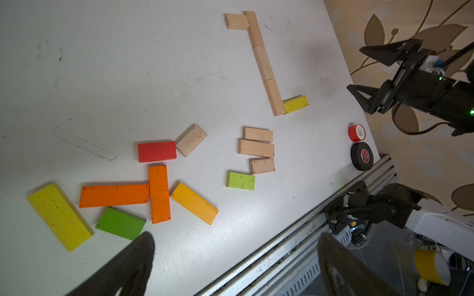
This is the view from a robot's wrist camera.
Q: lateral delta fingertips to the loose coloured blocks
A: left 129 mm
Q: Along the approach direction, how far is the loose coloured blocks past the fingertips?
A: about 154 mm
